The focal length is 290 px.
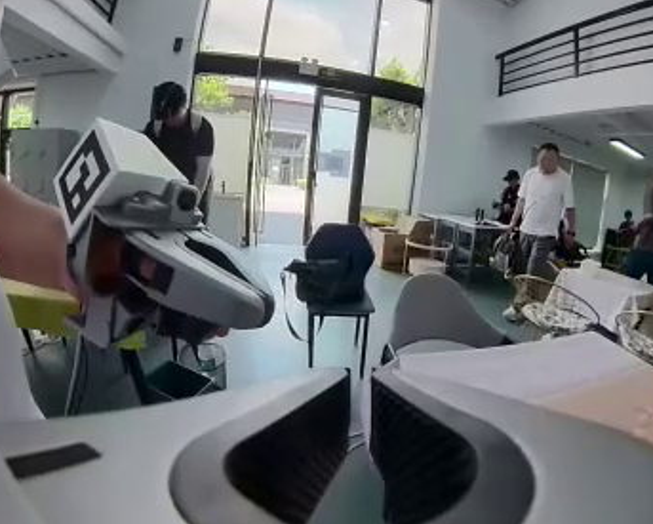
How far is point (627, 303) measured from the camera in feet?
3.930

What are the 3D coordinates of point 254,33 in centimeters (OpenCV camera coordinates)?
(-112.4, -317.3, 334.7)

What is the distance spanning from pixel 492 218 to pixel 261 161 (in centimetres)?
336.4

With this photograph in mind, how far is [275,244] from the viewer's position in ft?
14.349

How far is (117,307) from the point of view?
0.597ft

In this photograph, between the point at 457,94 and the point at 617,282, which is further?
the point at 457,94

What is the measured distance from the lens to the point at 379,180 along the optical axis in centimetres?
431.9

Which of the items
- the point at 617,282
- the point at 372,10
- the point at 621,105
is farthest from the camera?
the point at 372,10

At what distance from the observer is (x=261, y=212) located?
4.201 m

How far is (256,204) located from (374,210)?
5.931 ft

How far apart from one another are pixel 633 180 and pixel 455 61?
196.23 inches

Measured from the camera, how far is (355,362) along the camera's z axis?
1.838 m

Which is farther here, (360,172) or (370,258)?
(360,172)

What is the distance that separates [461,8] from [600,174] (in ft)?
14.603

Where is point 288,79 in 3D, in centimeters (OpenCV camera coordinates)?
(-59.7, -253.8, 359.3)

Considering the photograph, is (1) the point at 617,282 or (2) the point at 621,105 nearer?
(1) the point at 617,282

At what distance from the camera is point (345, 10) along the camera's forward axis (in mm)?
3394

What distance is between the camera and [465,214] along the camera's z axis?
4363 mm

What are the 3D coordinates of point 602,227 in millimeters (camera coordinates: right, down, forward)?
(5816, -602, 4453)

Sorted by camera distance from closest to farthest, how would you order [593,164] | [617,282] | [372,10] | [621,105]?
[617,282], [621,105], [372,10], [593,164]

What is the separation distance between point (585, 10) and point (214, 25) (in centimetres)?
508.0

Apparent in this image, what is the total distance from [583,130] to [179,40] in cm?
620.5

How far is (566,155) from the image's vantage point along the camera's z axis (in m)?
4.083
